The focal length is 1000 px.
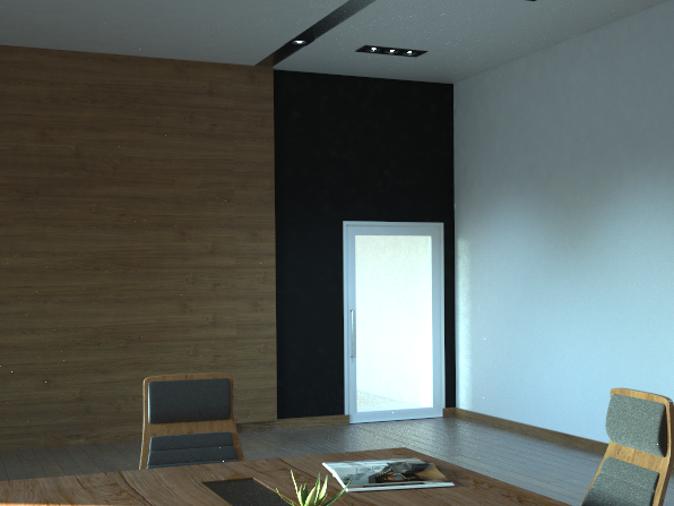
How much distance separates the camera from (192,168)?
10.0m

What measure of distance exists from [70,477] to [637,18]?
20.6 feet

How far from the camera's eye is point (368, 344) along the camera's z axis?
1079 cm

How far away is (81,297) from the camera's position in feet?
31.5

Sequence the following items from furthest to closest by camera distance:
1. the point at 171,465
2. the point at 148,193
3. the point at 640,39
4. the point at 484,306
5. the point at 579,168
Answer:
the point at 484,306 > the point at 148,193 > the point at 579,168 > the point at 640,39 > the point at 171,465

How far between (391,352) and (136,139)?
3503 millimetres

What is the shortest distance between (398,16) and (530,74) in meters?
1.95

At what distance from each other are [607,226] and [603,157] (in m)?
0.60

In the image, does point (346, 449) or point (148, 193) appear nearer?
point (346, 449)

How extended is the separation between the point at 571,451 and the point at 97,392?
447 centimetres

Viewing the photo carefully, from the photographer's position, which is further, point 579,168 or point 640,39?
point 579,168

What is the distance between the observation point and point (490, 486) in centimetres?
349

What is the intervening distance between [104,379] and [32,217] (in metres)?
1.66

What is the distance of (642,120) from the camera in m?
8.16

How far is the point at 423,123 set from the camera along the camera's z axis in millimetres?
11080

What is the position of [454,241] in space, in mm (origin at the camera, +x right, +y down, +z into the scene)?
(1312, -125, 11181)

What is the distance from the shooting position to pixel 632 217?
8268mm

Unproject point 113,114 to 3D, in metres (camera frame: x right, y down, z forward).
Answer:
(-2.13, -1.31, 9.76)

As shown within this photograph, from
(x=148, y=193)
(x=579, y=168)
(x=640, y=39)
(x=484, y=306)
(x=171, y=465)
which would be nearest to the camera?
(x=171, y=465)

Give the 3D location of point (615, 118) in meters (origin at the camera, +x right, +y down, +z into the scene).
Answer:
(2.38, -1.15, 8.50)

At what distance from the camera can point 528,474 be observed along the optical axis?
25.3ft

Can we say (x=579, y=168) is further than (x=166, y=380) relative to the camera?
Yes

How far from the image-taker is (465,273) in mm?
10954
